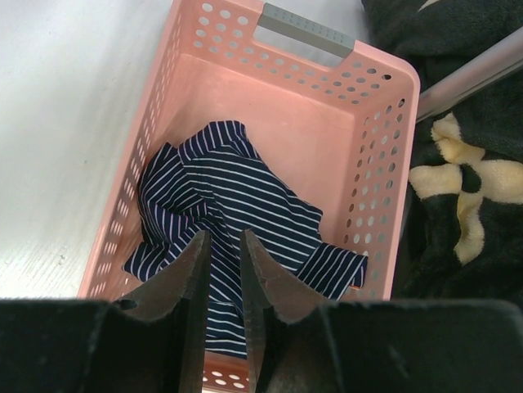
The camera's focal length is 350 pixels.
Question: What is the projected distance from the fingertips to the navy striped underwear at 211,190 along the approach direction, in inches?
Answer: around 3.8in

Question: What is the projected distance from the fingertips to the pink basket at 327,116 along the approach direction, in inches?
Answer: around 8.3in

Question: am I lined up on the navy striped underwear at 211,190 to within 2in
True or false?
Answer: false

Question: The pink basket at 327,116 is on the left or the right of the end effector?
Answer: right

